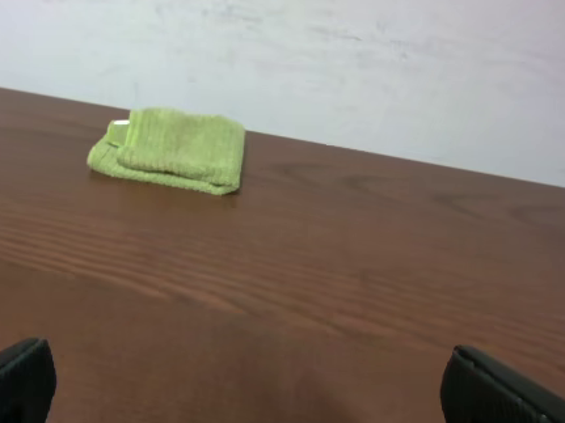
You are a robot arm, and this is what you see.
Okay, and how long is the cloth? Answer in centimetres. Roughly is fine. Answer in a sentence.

The maximum extent of the cloth is roughly 16 centimeters.

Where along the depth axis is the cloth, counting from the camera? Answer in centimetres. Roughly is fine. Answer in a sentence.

The depth at the cloth is 48 centimeters.

